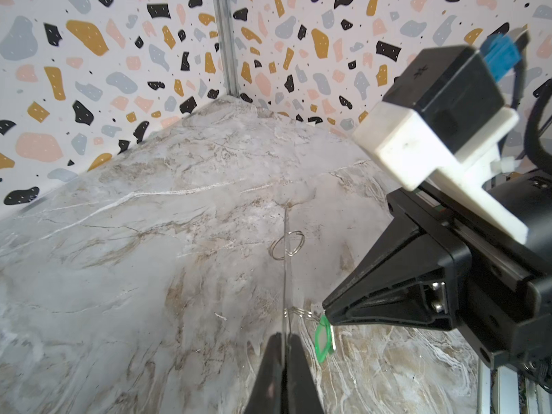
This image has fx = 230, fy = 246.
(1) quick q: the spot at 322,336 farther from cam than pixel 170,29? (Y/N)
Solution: N
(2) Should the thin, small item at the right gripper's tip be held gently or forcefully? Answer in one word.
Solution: Gently
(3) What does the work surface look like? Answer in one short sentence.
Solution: It is a grey and brown marble-patterned surface.
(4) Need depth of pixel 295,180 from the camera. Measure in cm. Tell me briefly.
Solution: 48.3cm.
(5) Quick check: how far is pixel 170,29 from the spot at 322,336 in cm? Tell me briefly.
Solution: They're about 66.4cm apart.
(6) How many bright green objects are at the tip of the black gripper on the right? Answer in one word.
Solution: One
